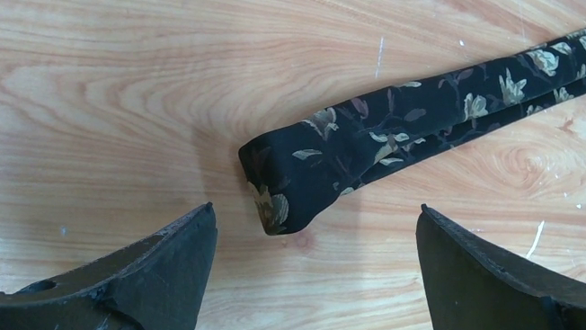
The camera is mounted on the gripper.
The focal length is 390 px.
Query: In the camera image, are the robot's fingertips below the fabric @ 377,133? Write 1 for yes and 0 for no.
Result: 1
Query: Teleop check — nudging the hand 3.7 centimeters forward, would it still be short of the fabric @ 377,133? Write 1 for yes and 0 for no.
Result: 1
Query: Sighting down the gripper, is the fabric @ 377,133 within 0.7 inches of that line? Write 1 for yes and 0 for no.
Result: 0
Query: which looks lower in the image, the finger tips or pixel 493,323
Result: pixel 493,323
